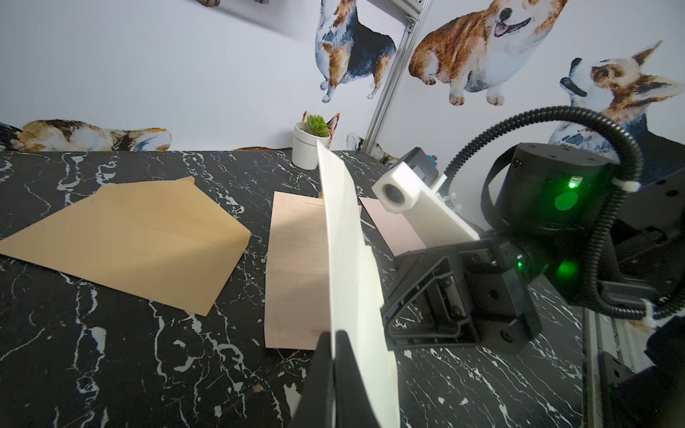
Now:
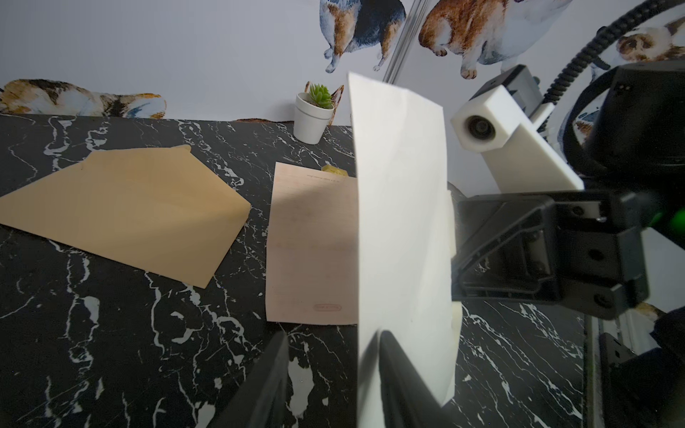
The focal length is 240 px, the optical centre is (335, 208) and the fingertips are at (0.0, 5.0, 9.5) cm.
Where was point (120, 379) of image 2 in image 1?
[124, 408]
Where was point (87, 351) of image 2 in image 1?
[94, 381]
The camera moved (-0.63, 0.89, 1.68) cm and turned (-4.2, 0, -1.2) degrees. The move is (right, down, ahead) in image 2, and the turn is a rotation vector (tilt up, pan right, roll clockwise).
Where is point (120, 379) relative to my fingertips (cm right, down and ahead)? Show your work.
In image 1: (124, 408)
Lens distortion: small, but non-square pixels can throw off triangulation
Depth ≈ 17.2 cm
Right of the camera ≈ -15.5 cm
Down from the camera ≈ 11.5 cm
From the fingertips = (right, down, depth) − fingertips = (-15.5, 11.5, 17.2) − (0.0, 5.0, 9.5) = (-15.5, 6.5, 7.7) cm
Between the fingers? no
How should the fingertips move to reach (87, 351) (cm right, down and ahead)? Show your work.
In image 1: (94, 381)
Lens distortion: small, but non-square pixels can throw off triangulation
Depth ≈ 17.7 cm
Right of the camera ≈ -18.3 cm
Down from the camera ≈ 10.0 cm
From the fingertips = (right, down, depth) − fingertips = (-18.3, 10.0, 17.7) − (0.0, 5.0, 9.5) = (-18.3, 5.0, 8.2) cm
Between the fingers? no
